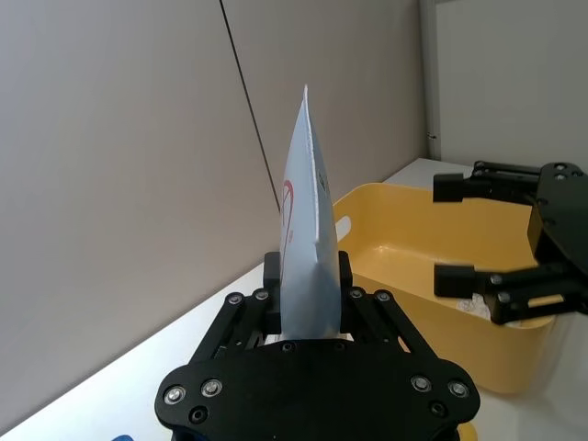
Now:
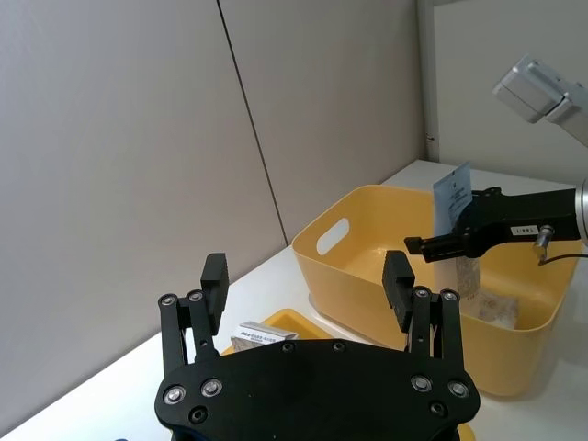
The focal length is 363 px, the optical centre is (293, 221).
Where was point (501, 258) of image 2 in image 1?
[503, 256]
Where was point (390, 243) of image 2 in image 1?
[392, 242]
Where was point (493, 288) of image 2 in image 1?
hidden
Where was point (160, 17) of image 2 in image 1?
[162, 14]
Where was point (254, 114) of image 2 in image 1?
[256, 111]
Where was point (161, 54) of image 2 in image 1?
[162, 51]
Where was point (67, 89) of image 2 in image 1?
[68, 86]
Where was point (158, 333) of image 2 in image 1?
[159, 331]
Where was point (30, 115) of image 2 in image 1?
[32, 111]
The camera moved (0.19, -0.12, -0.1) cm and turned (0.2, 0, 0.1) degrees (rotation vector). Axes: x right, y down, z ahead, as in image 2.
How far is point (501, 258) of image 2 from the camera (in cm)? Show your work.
Match in image 1: (503, 256)
Lens distortion: small
Without the rotation = (503, 256) rotated by (-0.2, 0, -0.1) degrees = (503, 257)
Parallax in x = 503 - 501 = 2 px, too small to triangulate
Depth ~ 47.1 cm
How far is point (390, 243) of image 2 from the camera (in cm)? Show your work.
Match in image 1: (392, 242)
Lens distortion: small
Without the rotation = (392, 242) rotated by (-0.2, 0, -0.1) degrees = (392, 243)
Parallax in x = 392 - 390 = 2 px, too small to triangulate
Depth ~ 58.1 cm
